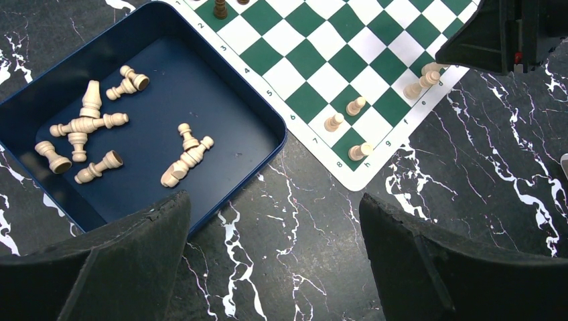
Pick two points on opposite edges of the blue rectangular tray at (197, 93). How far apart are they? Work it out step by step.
True size ≈ 18.7 cm
Opposite edges: (58, 204), (218, 54)
Size in pixels = √((218 - 58)² + (204 - 54)²) = 219 px
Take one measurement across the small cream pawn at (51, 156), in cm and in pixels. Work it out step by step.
True size ≈ 3.5 cm
Opposite edges: (38, 143), (66, 171)
Size in pixels = √((66 - 38)² + (171 - 143)²) = 40 px
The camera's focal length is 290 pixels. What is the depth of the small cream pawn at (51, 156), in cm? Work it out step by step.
Depth = focal length × true size / size in pixels = 290 × 3.5 / 40 = 25.4 cm
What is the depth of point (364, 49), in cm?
35.1
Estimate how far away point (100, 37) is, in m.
0.251
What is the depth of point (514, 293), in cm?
5.2
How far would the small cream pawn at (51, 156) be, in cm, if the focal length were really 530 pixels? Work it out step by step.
Depth = focal length × true size / size in pixels = 530 × 3.5 / 40 = 46.4 cm
